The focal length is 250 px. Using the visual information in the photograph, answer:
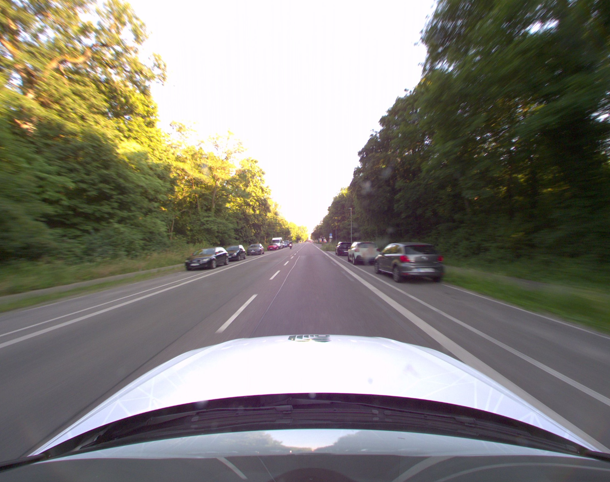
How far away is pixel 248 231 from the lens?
182 feet

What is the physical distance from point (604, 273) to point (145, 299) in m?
14.7

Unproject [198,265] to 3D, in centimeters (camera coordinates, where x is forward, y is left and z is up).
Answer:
(1562, 655, -147)

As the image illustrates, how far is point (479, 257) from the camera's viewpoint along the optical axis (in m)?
14.6

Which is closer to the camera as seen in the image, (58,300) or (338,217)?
(58,300)

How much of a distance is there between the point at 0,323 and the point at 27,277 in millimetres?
7213

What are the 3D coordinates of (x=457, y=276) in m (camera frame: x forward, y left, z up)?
(9.54, -5.73, -1.32)

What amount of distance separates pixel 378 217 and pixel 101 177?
2343 centimetres

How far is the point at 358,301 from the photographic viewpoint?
20.8ft

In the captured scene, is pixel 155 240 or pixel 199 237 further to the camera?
pixel 199 237

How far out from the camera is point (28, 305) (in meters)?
7.96

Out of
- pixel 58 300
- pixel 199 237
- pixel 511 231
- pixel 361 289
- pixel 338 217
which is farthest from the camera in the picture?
pixel 338 217

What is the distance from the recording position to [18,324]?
557cm

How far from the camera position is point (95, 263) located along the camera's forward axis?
14.7m

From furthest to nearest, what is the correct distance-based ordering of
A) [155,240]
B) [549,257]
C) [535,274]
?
[155,240]
[549,257]
[535,274]

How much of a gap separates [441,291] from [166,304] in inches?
303

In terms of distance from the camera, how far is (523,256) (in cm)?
1247

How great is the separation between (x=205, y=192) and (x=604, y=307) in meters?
35.9

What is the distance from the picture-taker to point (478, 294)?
23.1ft

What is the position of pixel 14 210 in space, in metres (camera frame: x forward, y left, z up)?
(10.93, 12.49, 1.28)

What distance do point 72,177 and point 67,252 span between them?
5.55 m

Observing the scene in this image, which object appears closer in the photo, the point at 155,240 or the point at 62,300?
the point at 62,300

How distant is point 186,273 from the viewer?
48.1 feet
